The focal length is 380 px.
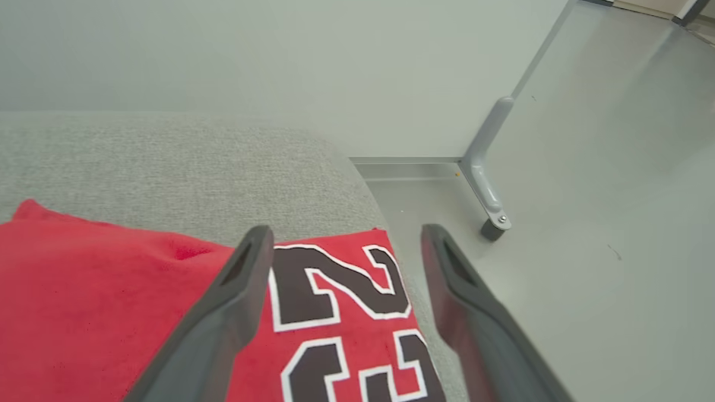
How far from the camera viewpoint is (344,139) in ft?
2.50

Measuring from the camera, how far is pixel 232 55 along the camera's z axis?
1.844ft

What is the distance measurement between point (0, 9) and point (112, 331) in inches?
20.88

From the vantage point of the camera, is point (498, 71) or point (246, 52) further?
point (498, 71)

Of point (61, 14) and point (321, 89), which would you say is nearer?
point (61, 14)

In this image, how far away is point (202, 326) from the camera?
0.235 ft

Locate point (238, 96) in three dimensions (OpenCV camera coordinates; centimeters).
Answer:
(-19.9, -17.4, 61.5)

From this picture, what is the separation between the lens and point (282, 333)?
15.5 cm

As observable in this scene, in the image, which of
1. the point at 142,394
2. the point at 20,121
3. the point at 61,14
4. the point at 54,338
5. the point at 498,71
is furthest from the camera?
the point at 498,71

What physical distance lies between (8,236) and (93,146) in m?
0.12

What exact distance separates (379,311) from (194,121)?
0.23 metres

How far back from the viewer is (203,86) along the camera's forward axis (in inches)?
22.86

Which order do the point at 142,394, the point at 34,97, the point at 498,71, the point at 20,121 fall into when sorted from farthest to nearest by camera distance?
the point at 498,71
the point at 34,97
the point at 20,121
the point at 142,394

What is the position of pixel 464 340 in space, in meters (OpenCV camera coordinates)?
(0.023, 0.030, 0.081)

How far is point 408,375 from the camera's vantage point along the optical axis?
16.6 centimetres

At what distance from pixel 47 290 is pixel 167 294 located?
0.149ft

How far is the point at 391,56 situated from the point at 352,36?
8.4cm

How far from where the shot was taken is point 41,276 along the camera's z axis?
13.7 cm

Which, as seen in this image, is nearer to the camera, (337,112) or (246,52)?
(246,52)

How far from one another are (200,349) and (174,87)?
0.60 m

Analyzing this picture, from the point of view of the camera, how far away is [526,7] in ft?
2.18

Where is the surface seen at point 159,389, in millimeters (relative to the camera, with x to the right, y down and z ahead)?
(-33, 31, 59)

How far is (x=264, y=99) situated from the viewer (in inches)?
25.02
